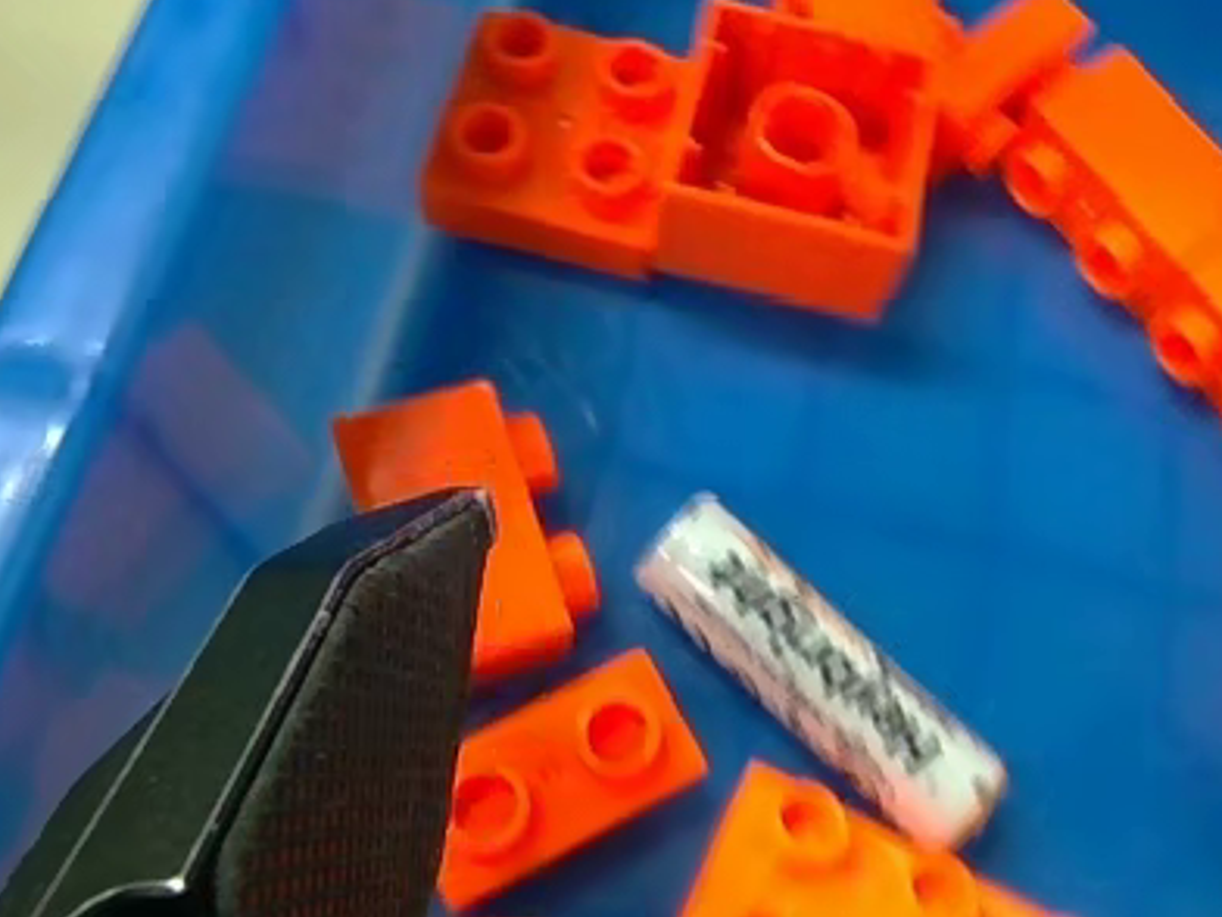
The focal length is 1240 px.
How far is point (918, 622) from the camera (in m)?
0.150
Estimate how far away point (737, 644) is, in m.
0.138
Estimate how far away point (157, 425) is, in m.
0.096
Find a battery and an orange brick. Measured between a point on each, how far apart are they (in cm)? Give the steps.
Battery: at (824, 681), depth ≈ 13.7 cm
Orange brick: at (603, 747), depth ≈ 13.5 cm
Offset in the image plane ≈ 2.5 cm
Depth offset = 13.7 - 13.5 = 0.2 cm
Distance = √(offset in the image plane² + depth offset²) = √(2.5² + 0.2²) = 2.5 cm
